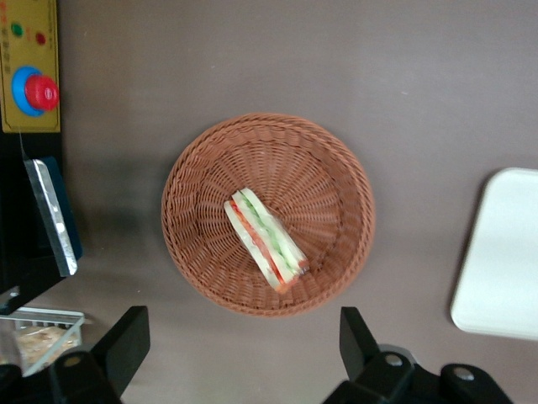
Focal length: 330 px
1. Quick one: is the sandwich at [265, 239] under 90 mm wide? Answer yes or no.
yes
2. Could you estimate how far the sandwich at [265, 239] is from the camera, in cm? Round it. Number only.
42
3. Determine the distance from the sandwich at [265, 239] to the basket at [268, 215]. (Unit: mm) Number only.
35
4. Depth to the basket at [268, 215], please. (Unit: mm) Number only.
438
